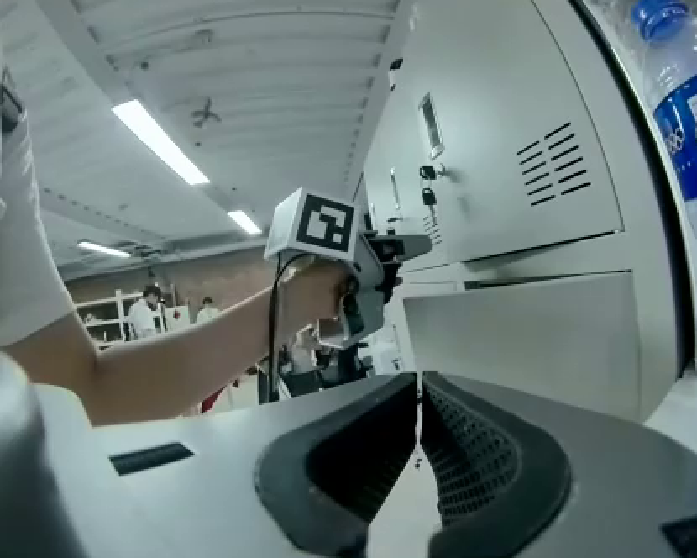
How far back from the lens is the surface at column 286, row 64? Roughly is fine.
The distance from the camera to the surface at column 286, row 64 comes out to 1.4m.
Quick one: depth of the surface at column 241, row 121? Roughly is fine.
The surface at column 241, row 121 has a depth from the camera of 1.9m.
Taking depth into account, what's the distance between the surface at column 395, row 195 and the surface at column 603, row 194? Roughly is fine.
The direct distance between the surface at column 395, row 195 and the surface at column 603, row 194 works out to 0.5m.
